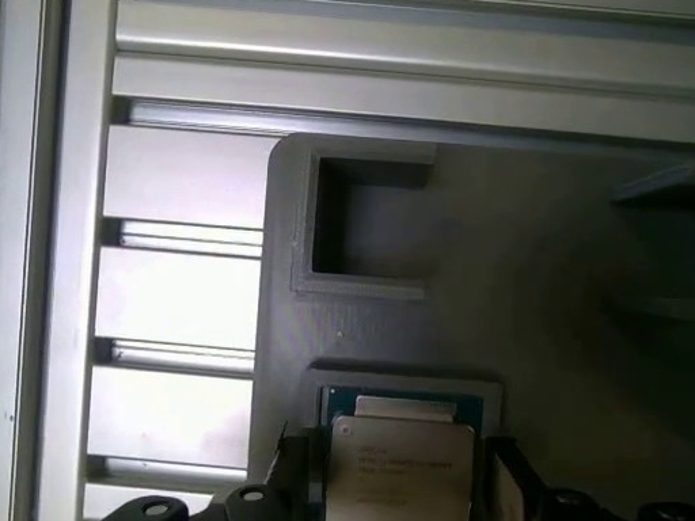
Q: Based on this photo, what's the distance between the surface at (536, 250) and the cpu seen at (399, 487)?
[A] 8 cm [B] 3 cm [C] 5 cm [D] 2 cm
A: A
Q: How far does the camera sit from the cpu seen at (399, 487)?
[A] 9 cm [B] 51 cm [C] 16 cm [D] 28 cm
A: C
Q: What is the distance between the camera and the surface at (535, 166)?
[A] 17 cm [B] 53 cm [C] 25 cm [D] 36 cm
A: A
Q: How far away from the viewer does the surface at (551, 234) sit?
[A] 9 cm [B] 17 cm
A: B
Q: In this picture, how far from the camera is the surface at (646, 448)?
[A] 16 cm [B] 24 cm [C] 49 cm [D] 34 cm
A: A
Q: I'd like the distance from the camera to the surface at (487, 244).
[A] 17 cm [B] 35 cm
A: A
